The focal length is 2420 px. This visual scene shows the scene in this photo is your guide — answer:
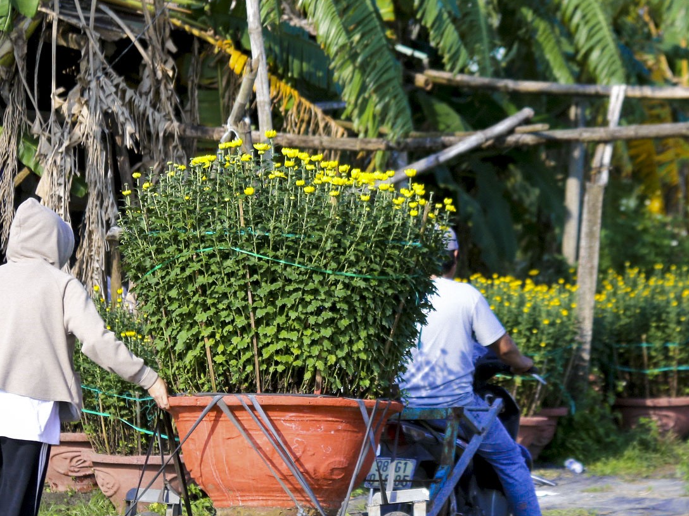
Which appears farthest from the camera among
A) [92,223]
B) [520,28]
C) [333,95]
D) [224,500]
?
[520,28]

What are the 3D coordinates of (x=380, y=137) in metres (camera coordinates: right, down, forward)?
(0.34, -1.12, 22.55)

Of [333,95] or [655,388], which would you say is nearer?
[655,388]

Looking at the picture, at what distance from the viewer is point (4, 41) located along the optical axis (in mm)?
17982

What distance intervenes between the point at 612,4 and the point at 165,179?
21.0 m

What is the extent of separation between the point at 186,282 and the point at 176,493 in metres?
1.08

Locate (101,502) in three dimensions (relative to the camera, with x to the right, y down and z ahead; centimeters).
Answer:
(-139, 139, 1381)

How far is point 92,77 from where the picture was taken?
59.9ft

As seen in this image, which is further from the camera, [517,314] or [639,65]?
[639,65]

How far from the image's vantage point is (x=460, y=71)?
76.8 feet

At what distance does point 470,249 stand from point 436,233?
62.6ft

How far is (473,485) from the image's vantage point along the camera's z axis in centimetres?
1212

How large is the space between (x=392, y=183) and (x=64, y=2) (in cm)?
1037

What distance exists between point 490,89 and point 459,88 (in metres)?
2.73

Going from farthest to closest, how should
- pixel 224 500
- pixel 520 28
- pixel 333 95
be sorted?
pixel 520 28, pixel 333 95, pixel 224 500

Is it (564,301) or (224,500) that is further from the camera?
(564,301)

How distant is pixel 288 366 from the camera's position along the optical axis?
9241 mm

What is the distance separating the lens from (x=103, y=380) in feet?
44.8

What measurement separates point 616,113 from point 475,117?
549 cm

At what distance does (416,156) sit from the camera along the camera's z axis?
2554cm

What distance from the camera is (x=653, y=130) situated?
21597mm

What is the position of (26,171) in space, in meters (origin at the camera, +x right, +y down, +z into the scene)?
(-2.40, -0.65, 18.32)

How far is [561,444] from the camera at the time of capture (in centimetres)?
1899
